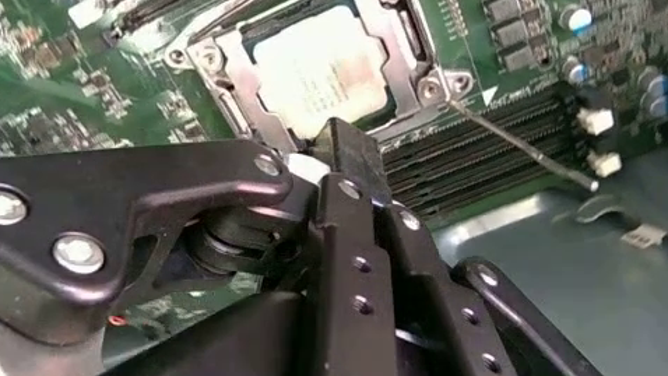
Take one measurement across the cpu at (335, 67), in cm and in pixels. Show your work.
Real size ~ 4.9 cm
Endpoints: (261, 99), (382, 48)
Size in pixels = sqrt((382 - 261)**2 + (99 - 48)**2) = 131 px
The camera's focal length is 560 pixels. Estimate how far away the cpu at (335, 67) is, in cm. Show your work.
Distance from the camera = focal length * real size / size in pixels = 560 * 4.9 / 131 = 20.9 cm
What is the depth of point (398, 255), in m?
0.111
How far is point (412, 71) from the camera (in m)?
0.210
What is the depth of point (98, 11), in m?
0.184
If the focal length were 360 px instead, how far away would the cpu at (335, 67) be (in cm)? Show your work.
Distance from the camera = focal length * real size / size in pixels = 360 * 4.9 / 131 = 13.5 cm
